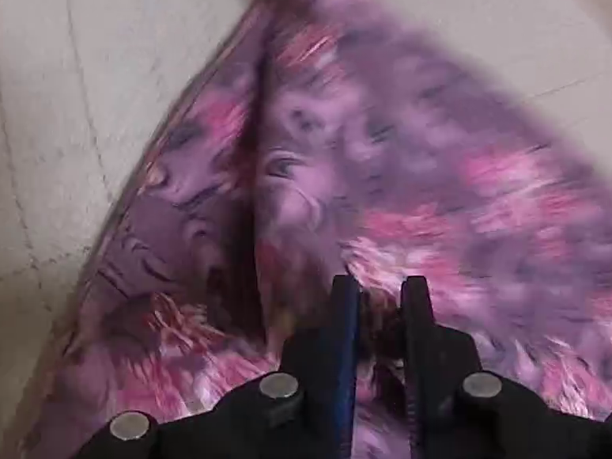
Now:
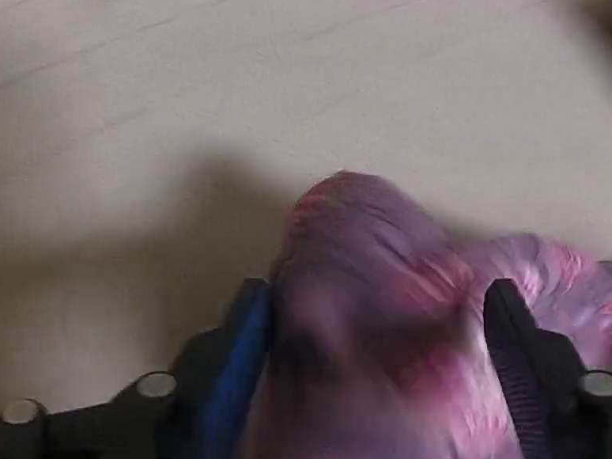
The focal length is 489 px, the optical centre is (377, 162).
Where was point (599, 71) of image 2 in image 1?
out of view
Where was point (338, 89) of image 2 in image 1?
[511, 17]
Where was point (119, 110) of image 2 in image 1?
out of view
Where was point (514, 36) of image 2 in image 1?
[589, 36]
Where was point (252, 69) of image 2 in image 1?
out of view
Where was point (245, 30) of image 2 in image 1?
out of view
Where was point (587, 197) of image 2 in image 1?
out of view
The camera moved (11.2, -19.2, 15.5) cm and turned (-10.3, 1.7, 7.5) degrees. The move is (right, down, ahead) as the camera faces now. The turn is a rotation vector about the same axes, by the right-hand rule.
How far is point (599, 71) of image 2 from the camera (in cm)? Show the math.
Same point in image 1: out of view, so can't triangulate
Estimated depth ≈ 44.6 cm
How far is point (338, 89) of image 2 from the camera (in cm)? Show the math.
Same point in image 1: (511, 17)
Lens distortion: too large to triangulate
Estimated depth ≈ 25.8 cm
